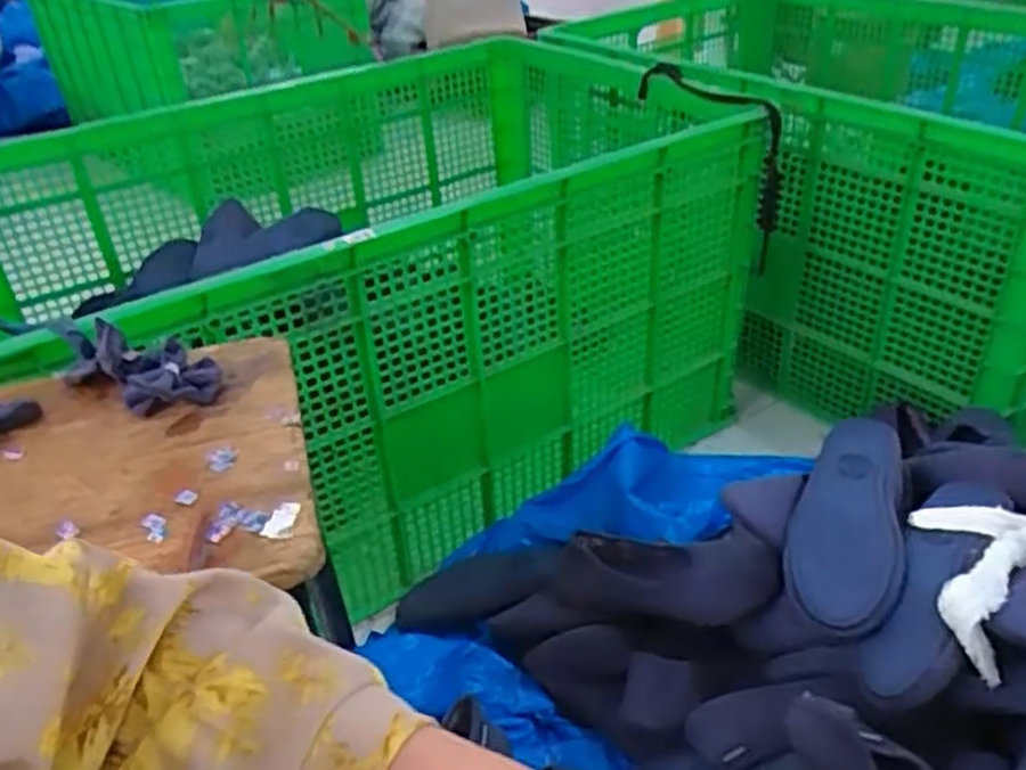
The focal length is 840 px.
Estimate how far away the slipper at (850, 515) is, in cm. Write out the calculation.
Edges: (846, 419), (845, 637)
Actual size parallel to the image plane ≈ 21.0 cm
Size in pixels = √((846 − 845)² + (637 − 419)²) = 218 px
Depth = focal length × actual size ÷ size in pixels = 840 × 21.0 ÷ 218 = 80.9 cm
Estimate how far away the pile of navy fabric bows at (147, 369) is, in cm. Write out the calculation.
Edges: (65, 340), (223, 380)
Actual size parallel to the image plane ≈ 13.1 cm
Size in pixels = √((223 − 65)² + (380 − 340)²) = 163 px
Depth = focal length × actual size ÷ size in pixels = 840 × 13.1 ÷ 163 = 67.5 cm
